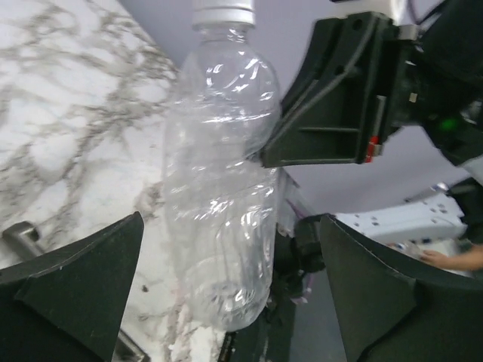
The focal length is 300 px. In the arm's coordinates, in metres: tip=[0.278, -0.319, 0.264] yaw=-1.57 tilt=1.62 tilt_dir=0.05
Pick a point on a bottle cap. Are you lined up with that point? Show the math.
Bottle cap: pixel (208, 11)
Going straight down, the gripper lands at: (51, 334)
Offset right in the picture ~ -0.060 m, after correcting for the viewing angle (in raw pixels, the point is right of the landing spot)
Offset up in the picture ~ 0.080 m
Picture right, in the arm's axes = (cos(yaw), sin(yaw)) = (cos(-1.57), sin(-1.57)) = (0.001, -1.000)
Picture up, in the arm's axes = (-sin(yaw), cos(yaw)) = (1.000, 0.001)
Move = offset right * picture right + offset up * picture up = -0.060 * (0.001, -1.000) + 0.080 * (1.000, 0.001) = (0.080, 0.060) m
New position = tip + move = (0.278, -0.319) + (0.080, 0.060) = (0.358, -0.259) m
Length of the move = sqrt(0.080**2 + 0.060**2) = 0.100 m
Lined up (within 0.02 m)? 0.100 >= 0.02, so no
